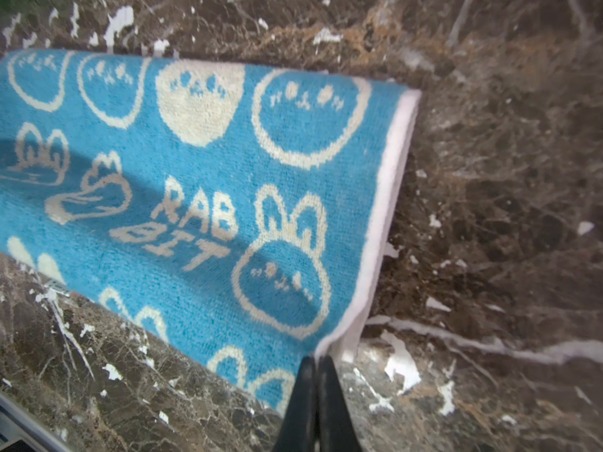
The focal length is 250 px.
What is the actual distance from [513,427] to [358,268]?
95 mm

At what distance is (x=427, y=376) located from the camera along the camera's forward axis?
0.116 meters

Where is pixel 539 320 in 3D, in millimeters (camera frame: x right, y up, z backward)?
(97, -36, -98)

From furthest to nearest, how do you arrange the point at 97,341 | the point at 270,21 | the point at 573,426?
the point at 97,341 → the point at 270,21 → the point at 573,426

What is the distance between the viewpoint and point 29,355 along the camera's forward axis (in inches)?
9.57

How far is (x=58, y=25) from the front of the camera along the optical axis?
7.54 inches

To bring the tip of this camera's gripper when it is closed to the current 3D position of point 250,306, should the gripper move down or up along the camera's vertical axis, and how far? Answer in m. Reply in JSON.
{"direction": "up", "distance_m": 0.019}

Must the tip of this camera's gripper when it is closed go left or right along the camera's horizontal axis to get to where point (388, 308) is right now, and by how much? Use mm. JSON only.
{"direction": "right", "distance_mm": 38}

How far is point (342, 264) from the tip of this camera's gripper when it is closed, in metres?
0.038

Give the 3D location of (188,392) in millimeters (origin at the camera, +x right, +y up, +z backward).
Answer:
(-75, -104, -173)

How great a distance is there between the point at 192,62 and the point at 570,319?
194mm

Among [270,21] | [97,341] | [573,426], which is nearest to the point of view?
[573,426]

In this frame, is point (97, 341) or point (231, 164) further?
point (97, 341)

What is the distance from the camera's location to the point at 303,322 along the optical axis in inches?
4.10

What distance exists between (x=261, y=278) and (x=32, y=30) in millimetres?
260

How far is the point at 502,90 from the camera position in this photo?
0.097 m

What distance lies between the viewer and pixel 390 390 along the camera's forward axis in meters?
0.122

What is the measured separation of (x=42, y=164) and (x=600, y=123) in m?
0.287

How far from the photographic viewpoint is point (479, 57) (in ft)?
0.324

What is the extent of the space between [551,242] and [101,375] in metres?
0.296

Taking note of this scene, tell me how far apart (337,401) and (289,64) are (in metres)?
0.137

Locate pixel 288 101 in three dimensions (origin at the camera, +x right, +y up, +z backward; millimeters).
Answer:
(-5, 46, -101)

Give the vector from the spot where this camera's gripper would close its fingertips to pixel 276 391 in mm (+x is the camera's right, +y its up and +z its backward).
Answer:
(-13, -9, -4)

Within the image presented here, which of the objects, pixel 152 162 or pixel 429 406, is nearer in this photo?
pixel 429 406

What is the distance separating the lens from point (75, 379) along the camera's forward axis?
220 millimetres

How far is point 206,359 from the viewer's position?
0.109m
